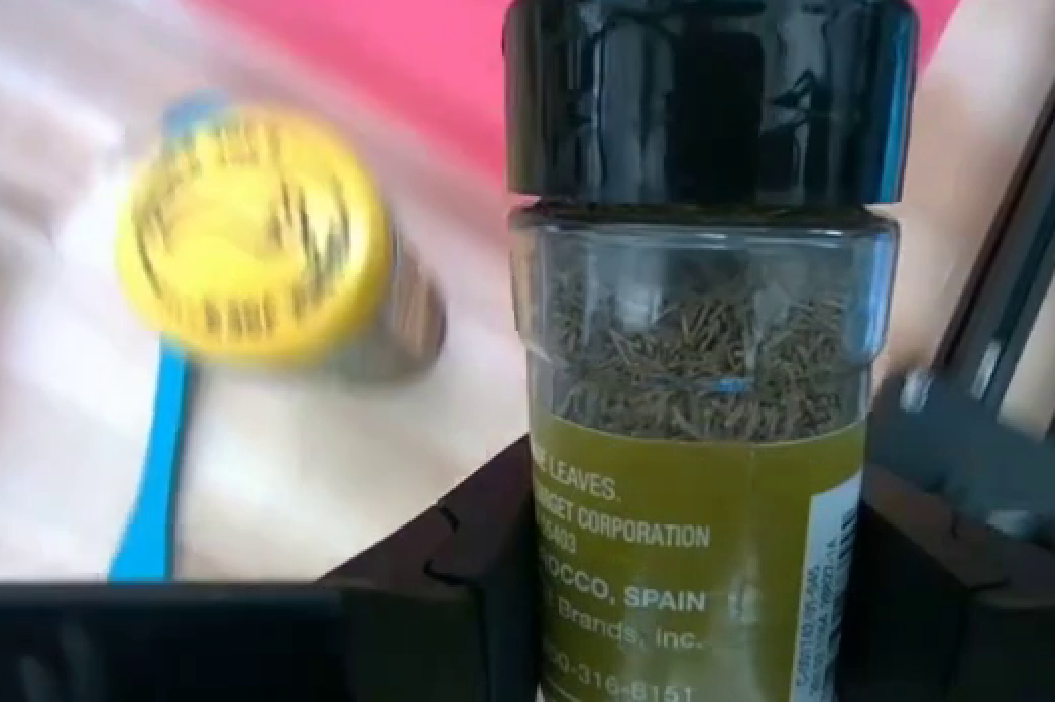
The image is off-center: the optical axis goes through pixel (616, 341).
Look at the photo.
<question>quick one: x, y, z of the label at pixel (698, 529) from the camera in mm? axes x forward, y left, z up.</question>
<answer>(65, -8, -19)</answer>
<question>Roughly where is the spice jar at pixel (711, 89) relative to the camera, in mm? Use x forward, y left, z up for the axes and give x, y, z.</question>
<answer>(58, -8, 22)</answer>
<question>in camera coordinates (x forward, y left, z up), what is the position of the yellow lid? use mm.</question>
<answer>(118, 66, 21)</answer>
